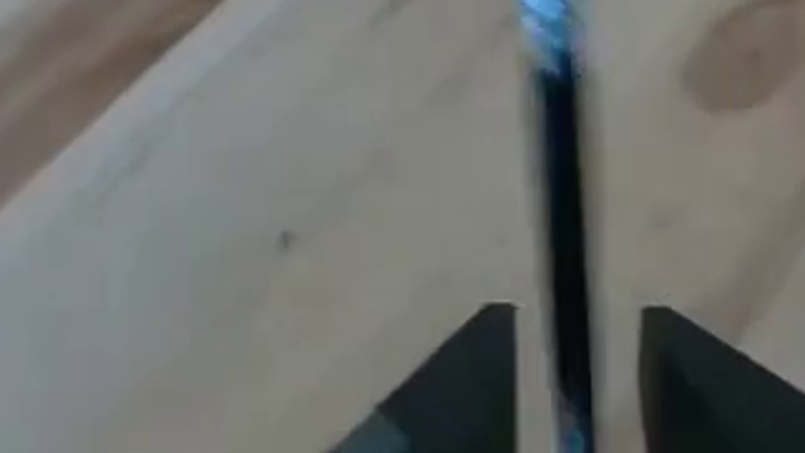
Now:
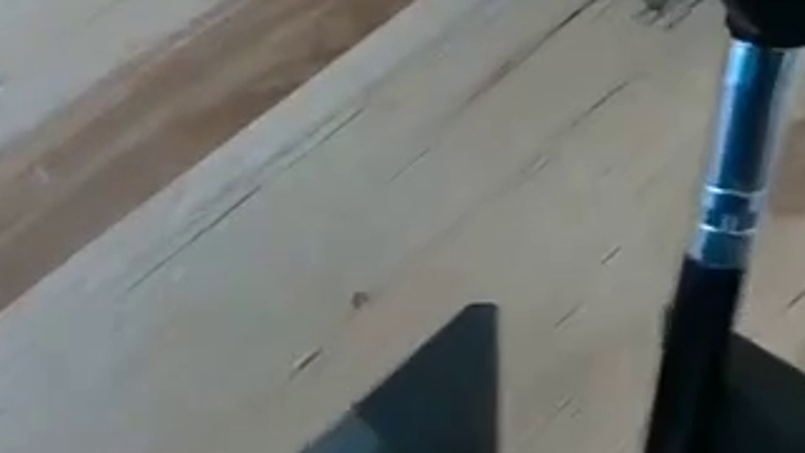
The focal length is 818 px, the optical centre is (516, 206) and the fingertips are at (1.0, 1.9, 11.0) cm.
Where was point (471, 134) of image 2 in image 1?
[382, 59]
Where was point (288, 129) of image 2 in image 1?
[187, 72]
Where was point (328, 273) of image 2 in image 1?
[247, 217]
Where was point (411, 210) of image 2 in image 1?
[328, 144]
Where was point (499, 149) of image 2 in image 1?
[413, 72]
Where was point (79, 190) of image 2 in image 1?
out of view
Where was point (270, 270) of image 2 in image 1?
[187, 219]
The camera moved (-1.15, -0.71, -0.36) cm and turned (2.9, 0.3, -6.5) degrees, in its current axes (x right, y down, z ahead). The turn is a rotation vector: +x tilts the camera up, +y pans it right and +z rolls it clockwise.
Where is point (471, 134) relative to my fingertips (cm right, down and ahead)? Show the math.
In image 1: (382, 59)
Lens distortion: small
With the camera's turn undone = (382, 59) rotated by (-2.9, -0.3, 6.5) degrees = (394, 87)
Parallax in x = 394 − 471 = -77 px
Pixels from centre = 394 − 516 = -122 px
Depth = (focal length × move right − pixels from centre × move ahead) / parallax = (818 × (-1.15) − (-122) × (-0.36)) / (-77) = (-940.7 − 43.92) / (-77) = -984.62 / (-77) = 12.8 cm
Right of the camera = (x − centre x) × depth / focal length = (471 − 516) × 12.8 / 818 = -0.7 cm
Down from the camera = (y − centre y) × depth / focal length = (134 − 206) × 12.8 / 818 = -1.1 cm
Offset = (right, down, depth) − fingertips = (-0.7, -1.1, 12.8) − (1.0, 1.9, 11.0) = (-1.7, -3.0, 1.8) cm
Would closing now pinch that exact spot? no
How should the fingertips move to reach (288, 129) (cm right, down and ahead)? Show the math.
In image 1: (187, 72)
Lens distortion: small
With the camera's turn undone = (187, 72) rotated by (-2.9, -0.3, 6.5) degrees = (200, 78)
Parallax in x = 200 − 288 = -88 px
Pixels from centre = 200 − 516 = -316 px
Depth = (focal length × move right − pixels from centre × move ahead) / parallax = (818 × (-1.15) − (-316) × (-0.36)) / (-88) = (-940.7 − 113.76) / (-88) = -1054.46 / (-88) = 12.0 cm
Right of the camera = (x − centre x) × depth / focal length = (288 − 516) × 12.0 / 818 = -3.3 cm
Down from the camera = (y − centre y) × depth / focal length = (129 − 206) × 12.0 / 818 = -1.1 cm
Offset = (right, down, depth) − fingertips = (-3.3, -1.1, 12.0) − (1.0, 1.9, 11.0) = (-4.3, -3.0, 1.0) cm
Would closing now pinch that exact spot? no
